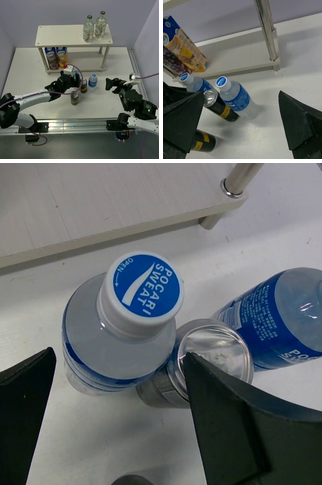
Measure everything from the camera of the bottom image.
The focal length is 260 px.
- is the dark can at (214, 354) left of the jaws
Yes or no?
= no
